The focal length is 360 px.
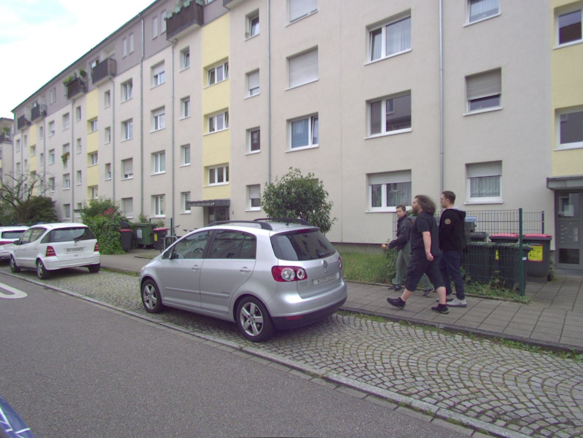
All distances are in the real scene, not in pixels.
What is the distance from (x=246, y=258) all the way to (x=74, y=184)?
108 feet

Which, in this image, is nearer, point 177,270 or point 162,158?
point 177,270

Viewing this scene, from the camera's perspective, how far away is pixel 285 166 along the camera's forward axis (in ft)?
53.4

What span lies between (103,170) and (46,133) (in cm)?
1425

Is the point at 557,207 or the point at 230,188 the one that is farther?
the point at 230,188

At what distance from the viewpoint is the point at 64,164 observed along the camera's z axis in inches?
1308

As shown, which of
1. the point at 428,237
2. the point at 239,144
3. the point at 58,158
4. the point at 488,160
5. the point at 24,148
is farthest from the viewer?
the point at 24,148

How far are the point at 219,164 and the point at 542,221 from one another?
1425 centimetres

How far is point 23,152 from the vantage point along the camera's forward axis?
41.7 metres

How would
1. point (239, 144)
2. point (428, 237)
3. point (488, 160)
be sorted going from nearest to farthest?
point (428, 237) → point (488, 160) → point (239, 144)

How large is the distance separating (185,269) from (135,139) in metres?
22.2

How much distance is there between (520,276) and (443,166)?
19.6 ft

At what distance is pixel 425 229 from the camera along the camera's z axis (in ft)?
18.5

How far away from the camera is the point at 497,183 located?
11337mm

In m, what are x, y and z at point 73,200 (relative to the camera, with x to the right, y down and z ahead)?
(-19.55, -1.61, 32.04)

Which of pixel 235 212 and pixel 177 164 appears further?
pixel 177 164

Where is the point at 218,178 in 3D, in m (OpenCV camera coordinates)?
(-4.05, -2.17, 19.88)

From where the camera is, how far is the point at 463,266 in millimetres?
5900

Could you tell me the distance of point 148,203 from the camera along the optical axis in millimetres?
23840

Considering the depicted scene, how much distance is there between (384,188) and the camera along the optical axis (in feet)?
44.5

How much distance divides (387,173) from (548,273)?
6357mm

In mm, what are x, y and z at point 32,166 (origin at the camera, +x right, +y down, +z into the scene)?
(-28693, -5611, 39462)

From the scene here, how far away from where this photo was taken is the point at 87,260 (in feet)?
36.0
